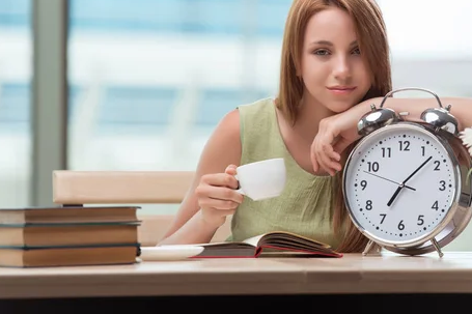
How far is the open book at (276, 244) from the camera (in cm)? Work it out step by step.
Edges: (195, 255), (342, 254)
Physical size ~ 22.4 cm
Size in pixels = sqrt((342 - 195)**2 + (255 - 254)**2) = 147 px
Focal length ~ 1660 px
Distance from the camera = focal length * physical size / size in pixels = 1660 * 22.4 / 147 = 253.0 cm
